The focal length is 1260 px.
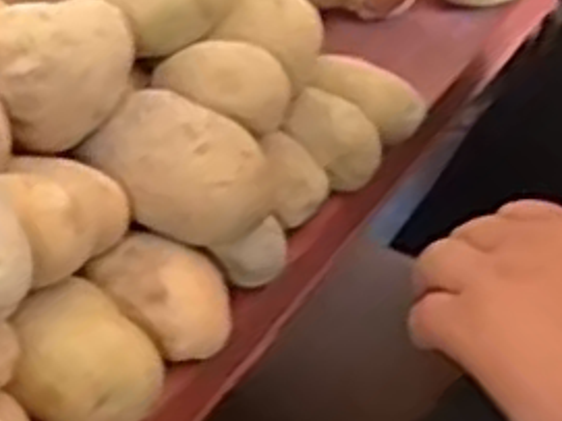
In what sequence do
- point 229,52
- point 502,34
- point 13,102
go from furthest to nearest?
1. point 502,34
2. point 229,52
3. point 13,102

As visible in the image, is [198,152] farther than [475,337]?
Yes

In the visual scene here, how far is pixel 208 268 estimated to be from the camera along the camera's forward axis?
554 mm

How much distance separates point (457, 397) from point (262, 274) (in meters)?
0.14

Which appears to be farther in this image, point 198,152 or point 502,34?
point 502,34

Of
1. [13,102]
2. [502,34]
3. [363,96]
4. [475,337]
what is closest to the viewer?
[475,337]

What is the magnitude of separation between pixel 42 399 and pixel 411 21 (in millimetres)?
485

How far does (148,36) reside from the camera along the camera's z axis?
0.60 meters

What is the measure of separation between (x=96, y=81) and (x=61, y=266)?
97 mm

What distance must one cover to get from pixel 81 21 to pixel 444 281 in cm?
18.7

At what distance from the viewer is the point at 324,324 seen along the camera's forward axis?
37.89 inches

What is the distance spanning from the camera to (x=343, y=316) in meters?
0.95

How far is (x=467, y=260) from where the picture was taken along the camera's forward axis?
500 mm

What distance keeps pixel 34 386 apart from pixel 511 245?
0.19m

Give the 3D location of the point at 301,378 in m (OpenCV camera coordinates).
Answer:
(0.016, 0.130, 0.989)

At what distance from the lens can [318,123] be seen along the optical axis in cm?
66.0

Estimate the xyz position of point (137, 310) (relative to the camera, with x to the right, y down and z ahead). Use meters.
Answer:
(-0.062, 0.043, 0.541)

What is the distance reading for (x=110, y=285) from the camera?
21.42 inches

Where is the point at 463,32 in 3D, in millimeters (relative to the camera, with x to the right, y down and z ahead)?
(127, -125, 892)

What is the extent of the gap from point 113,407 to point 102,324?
1.30 inches

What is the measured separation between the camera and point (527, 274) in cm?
45.8

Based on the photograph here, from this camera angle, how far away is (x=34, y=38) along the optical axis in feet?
1.70

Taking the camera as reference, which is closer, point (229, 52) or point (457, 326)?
point (457, 326)
